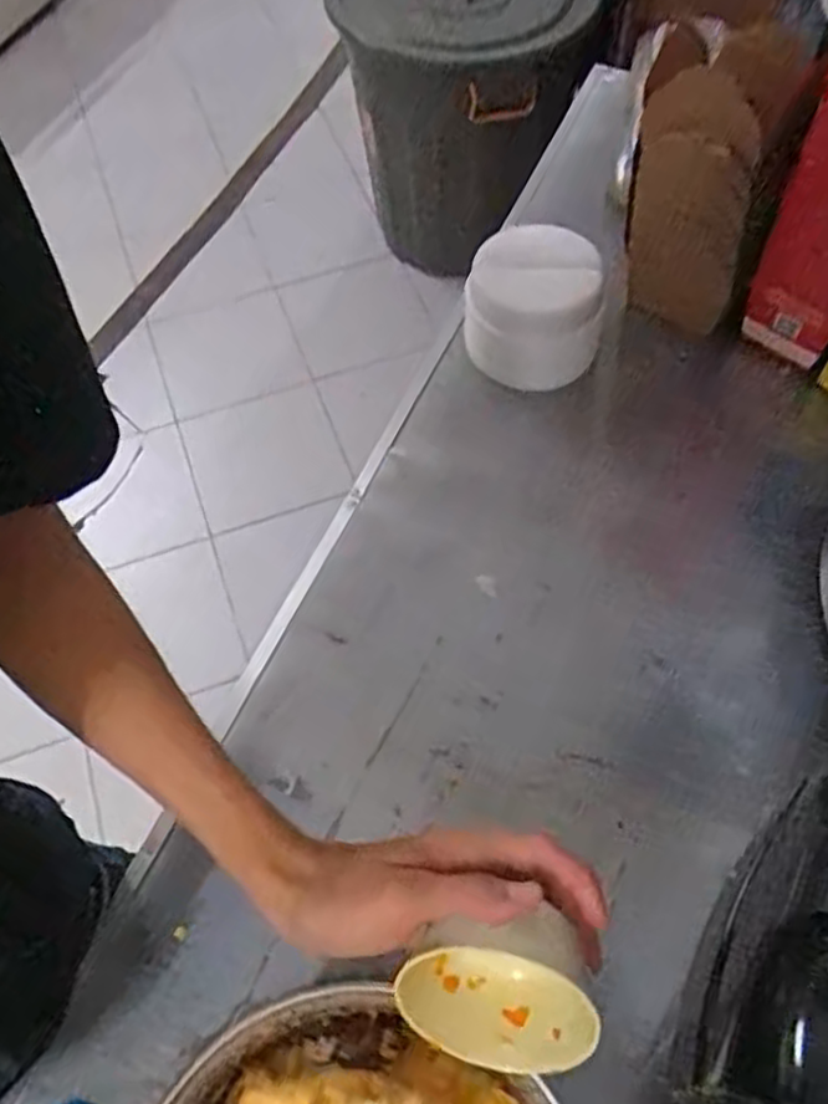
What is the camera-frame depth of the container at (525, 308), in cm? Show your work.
Opposite edges: (533, 224), (533, 391)
Actual size parallel to the image plane ≈ 16.3 cm
Size in the image = 391 - 224 = 167 px
Focal length ≈ 860 px
Distance from the camera = focal length · actual size / size in the image = 860 · 16.3 / 167 = 83.9 cm
